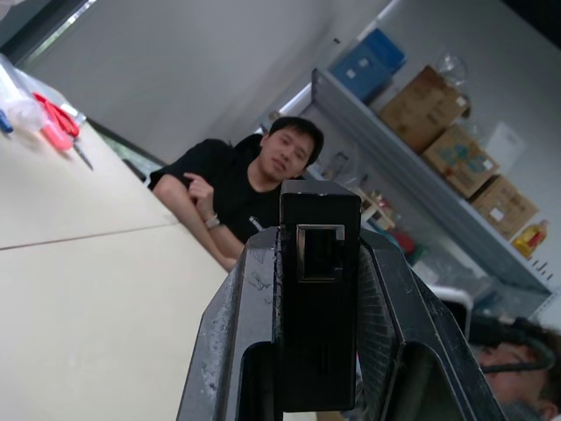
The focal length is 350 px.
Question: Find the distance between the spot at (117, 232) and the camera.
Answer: 45.2 cm.

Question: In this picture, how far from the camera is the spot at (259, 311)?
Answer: 6.5 cm.

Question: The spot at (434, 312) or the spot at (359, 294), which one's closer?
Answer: The spot at (434, 312).

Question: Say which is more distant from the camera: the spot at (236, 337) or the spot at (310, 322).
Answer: The spot at (310, 322).

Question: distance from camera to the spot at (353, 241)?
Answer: 8.9 cm.

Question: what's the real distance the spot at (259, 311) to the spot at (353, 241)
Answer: 3.5 cm.

